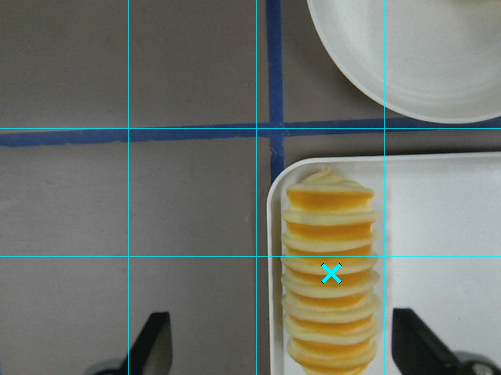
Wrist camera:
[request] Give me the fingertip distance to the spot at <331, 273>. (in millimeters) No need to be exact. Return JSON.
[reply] {"answer_mm": 84}
